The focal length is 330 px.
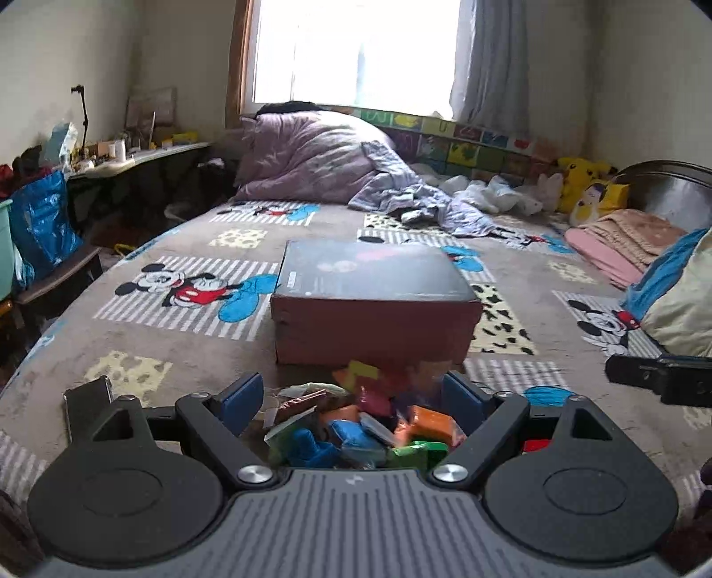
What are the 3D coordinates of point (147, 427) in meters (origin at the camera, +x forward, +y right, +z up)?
(0.070, -0.054, -0.035)

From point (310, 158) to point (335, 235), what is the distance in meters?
0.502

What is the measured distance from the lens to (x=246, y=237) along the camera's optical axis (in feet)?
2.857

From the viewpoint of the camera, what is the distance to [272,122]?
1.282m

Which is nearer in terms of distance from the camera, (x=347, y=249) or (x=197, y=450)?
(x=197, y=450)

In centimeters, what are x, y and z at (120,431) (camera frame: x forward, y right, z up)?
(7.3, -6.7, -3.9)

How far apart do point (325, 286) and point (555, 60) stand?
6.970 feet

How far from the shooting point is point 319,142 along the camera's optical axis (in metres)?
1.266

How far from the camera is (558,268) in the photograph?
0.875 metres

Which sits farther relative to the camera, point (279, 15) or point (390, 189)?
point (279, 15)

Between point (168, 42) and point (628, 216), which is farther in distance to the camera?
point (168, 42)

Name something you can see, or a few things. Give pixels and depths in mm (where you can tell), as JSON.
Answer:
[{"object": "crumpled quilt", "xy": [320, 155], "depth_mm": 1253}, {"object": "closed box", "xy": [374, 307], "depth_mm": 410}, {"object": "pillow", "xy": [680, 303]}]

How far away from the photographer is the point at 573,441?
0.203 feet

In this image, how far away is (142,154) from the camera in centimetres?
123.6

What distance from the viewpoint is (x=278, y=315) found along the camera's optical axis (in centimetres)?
40.7

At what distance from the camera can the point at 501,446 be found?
0.070 m

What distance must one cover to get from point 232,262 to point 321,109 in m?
1.077

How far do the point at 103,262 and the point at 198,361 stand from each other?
120.5cm
